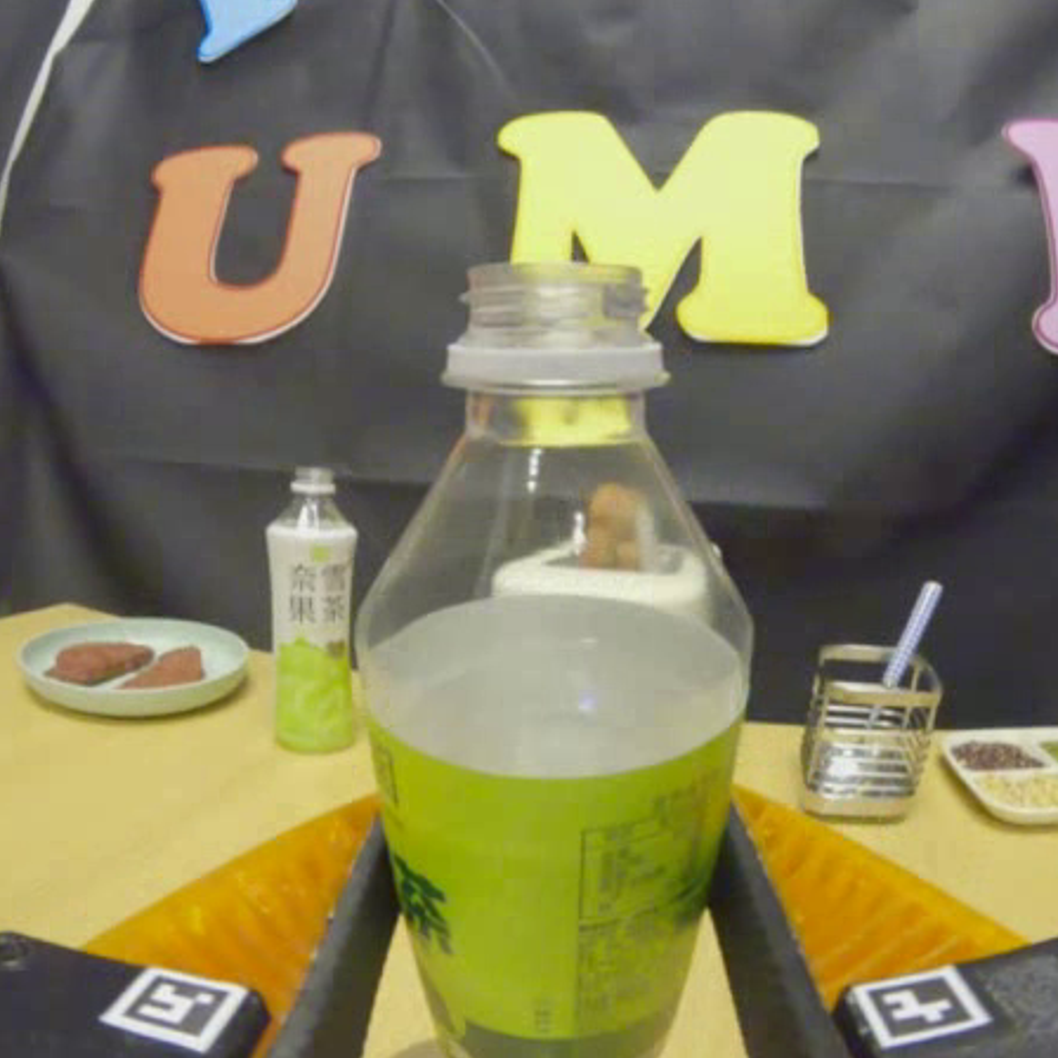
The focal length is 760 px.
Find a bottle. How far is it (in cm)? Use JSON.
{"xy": [556, 619], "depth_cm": 10.0}
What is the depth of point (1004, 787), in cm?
38.6
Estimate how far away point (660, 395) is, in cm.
68.4
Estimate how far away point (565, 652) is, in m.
0.098
